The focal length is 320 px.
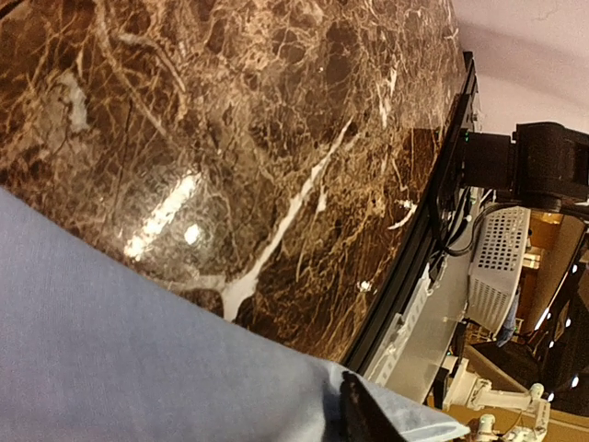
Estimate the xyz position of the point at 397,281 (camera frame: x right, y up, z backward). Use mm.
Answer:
(89, -47, -240)

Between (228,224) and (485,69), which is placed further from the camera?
(485,69)

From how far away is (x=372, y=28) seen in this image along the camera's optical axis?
15.5 centimetres

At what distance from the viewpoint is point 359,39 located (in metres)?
0.15

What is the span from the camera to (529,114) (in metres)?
0.41

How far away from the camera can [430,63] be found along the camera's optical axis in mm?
233

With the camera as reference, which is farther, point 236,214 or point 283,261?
point 283,261

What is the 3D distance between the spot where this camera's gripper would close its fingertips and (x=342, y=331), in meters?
0.10

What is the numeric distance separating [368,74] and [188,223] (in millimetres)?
129

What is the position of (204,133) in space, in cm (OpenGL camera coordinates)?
(-2.5, 2.8, -9.3)

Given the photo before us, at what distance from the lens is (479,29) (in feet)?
1.15

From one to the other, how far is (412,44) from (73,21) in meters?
0.23

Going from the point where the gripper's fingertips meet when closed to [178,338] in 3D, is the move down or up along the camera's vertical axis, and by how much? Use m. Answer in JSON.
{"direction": "up", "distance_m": 0.024}

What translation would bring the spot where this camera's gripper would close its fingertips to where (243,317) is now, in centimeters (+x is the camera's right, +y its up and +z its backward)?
(-1.9, 1.7, -2.6)

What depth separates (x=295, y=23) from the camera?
112 millimetres

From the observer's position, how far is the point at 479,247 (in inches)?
22.61

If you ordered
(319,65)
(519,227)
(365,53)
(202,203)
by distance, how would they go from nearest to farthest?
(202,203) < (319,65) < (365,53) < (519,227)

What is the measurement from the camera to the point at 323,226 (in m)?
0.15

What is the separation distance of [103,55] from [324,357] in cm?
17.9

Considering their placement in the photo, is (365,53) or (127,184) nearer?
(127,184)

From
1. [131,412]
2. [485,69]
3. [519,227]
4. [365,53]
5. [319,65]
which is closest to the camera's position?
[131,412]

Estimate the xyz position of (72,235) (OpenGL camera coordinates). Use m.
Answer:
(-0.051, -0.003, -0.064)

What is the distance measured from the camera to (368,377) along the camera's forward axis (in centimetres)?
22.7

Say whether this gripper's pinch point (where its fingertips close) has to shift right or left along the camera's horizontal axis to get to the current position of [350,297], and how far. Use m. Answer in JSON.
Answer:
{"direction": "right", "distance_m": 0.035}

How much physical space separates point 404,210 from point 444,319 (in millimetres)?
329

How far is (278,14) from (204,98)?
0.05 metres

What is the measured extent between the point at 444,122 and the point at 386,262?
0.17m
